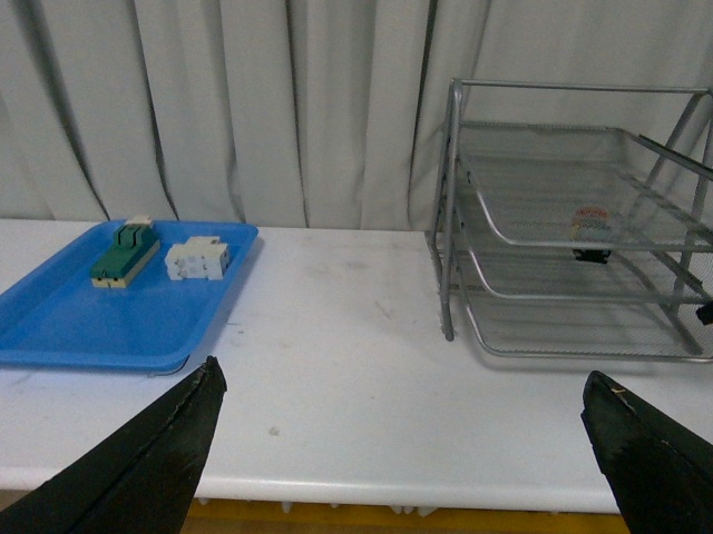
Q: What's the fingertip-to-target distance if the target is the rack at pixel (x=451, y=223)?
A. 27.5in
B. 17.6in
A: B. 17.6in
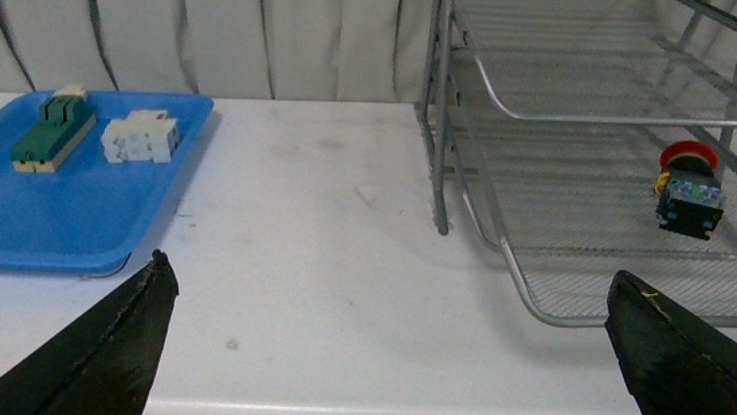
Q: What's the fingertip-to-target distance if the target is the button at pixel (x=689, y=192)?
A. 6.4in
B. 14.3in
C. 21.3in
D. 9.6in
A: B. 14.3in
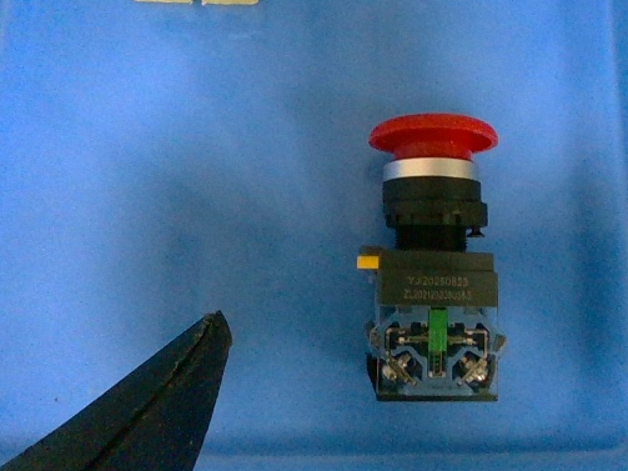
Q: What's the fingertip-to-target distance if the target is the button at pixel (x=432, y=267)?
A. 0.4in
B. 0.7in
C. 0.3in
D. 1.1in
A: D. 1.1in
